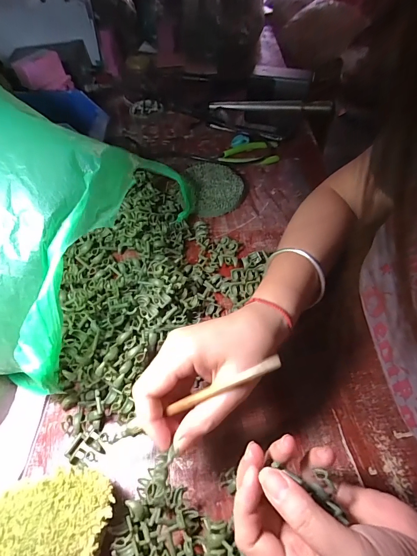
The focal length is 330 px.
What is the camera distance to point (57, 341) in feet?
0.826

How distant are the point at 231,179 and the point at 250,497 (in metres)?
0.417

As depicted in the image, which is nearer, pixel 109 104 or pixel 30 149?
pixel 30 149

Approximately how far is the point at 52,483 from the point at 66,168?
24.8 centimetres

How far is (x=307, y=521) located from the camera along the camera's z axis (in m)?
0.186

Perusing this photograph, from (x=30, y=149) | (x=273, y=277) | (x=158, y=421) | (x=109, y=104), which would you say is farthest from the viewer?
(x=109, y=104)

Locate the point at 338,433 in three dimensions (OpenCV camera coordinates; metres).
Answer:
(0.121, 0.145, 0.309)

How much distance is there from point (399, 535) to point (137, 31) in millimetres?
1045

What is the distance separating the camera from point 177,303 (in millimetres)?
371

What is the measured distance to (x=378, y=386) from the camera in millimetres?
336

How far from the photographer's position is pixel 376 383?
338 millimetres

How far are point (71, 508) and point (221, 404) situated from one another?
0.451 feet

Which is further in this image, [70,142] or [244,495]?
[70,142]

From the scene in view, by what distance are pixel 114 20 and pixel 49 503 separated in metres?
0.909

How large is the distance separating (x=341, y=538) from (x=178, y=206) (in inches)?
16.46

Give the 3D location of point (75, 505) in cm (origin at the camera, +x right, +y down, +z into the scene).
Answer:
(-10.0, 17.0, 24.8)

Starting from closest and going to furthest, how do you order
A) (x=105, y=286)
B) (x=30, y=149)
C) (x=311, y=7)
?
1. (x=30, y=149)
2. (x=105, y=286)
3. (x=311, y=7)

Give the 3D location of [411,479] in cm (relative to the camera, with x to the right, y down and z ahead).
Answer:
(17.6, 17.5, 28.7)

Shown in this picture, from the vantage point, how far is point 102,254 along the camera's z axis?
1.395 ft

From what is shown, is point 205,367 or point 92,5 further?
point 92,5

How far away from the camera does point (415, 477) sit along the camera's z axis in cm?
28.8

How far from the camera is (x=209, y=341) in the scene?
24.2 centimetres

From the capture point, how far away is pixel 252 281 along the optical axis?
1.292ft
